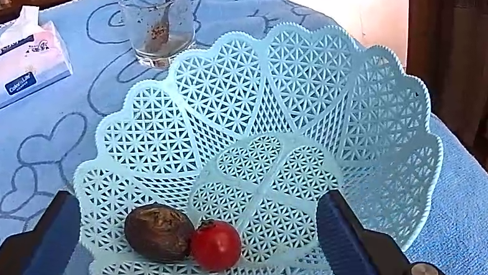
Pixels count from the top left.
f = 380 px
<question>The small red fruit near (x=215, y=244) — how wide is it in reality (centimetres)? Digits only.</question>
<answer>2.8</answer>
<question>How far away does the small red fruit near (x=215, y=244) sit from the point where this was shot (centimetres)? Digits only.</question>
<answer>19.7</answer>
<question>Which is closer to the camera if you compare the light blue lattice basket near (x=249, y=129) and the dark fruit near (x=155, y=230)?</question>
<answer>dark fruit</answer>
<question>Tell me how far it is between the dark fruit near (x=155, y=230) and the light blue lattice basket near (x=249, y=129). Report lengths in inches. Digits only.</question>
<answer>4.4</answer>
